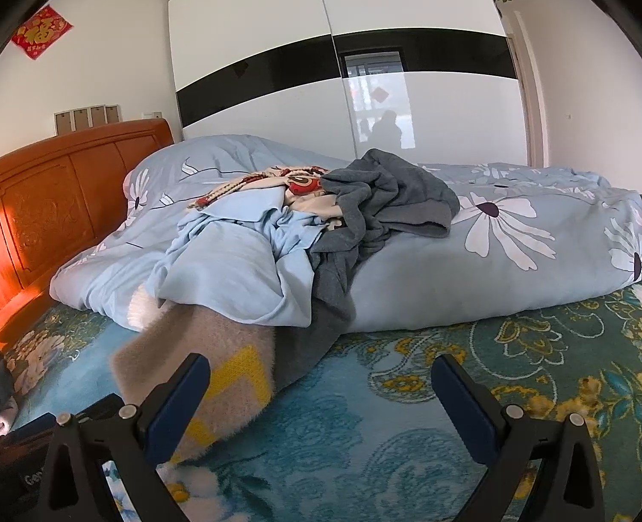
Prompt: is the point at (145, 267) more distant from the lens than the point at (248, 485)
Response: yes

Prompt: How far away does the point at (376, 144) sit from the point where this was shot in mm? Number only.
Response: 1288

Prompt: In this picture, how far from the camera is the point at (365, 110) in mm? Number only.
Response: 1220

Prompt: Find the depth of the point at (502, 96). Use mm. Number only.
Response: 975

